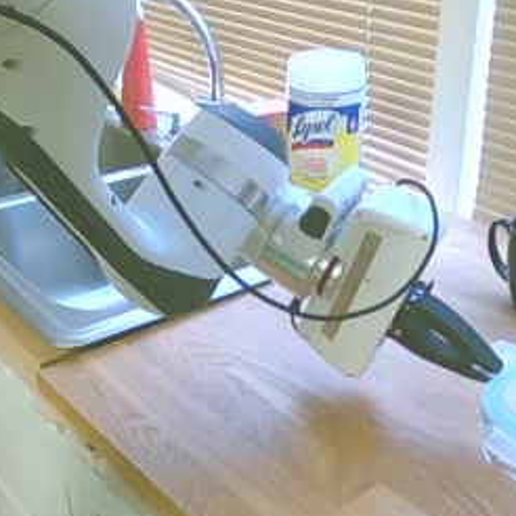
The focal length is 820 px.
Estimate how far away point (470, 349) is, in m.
0.702
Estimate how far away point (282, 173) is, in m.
0.659
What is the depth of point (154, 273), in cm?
62.2
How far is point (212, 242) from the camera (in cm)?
63.9
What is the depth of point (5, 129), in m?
0.498
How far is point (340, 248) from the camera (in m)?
0.697
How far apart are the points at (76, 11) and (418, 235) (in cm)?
31.4
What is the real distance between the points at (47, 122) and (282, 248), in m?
0.263
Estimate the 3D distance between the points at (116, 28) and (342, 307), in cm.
34.2
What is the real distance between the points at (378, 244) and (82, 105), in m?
0.277
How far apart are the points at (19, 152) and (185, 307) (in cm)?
19.0
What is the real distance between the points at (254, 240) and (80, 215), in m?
0.200
